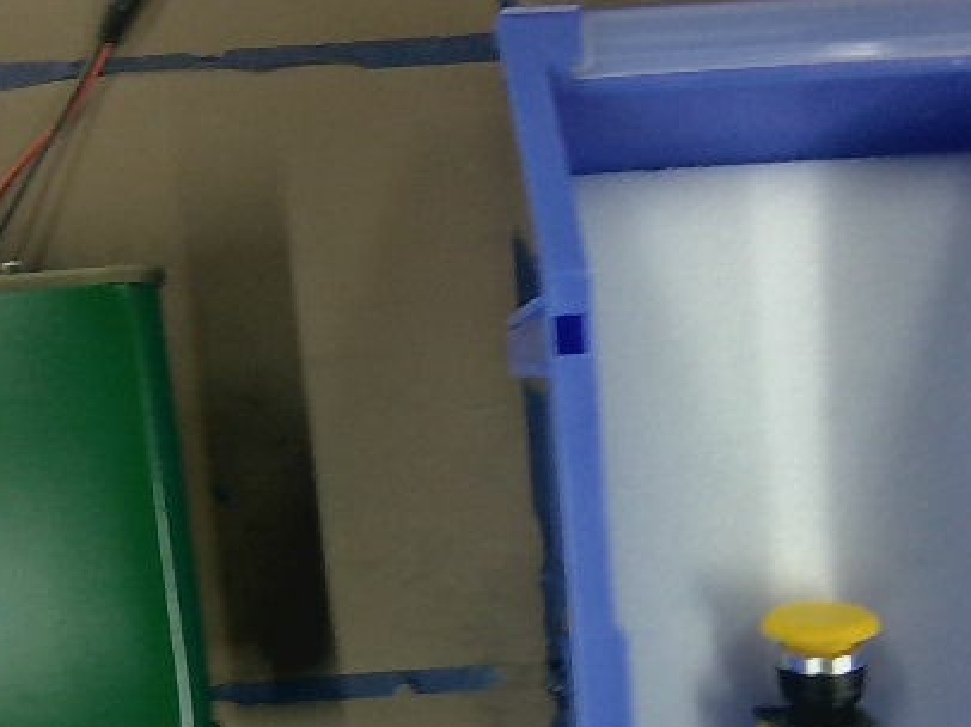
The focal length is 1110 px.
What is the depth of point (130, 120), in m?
0.411
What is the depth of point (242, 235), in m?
0.416
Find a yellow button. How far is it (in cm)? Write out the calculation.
Position in the image: (809, 630)
Opposite edges: (761, 628), (881, 628)
Span in the image = 881 − 761 = 120 px
Physical span ≈ 4.0 cm
Depth = focal length × physical span / span in the image = 1110 × 4.0 / 120 = 37.0 cm
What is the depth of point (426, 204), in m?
0.416
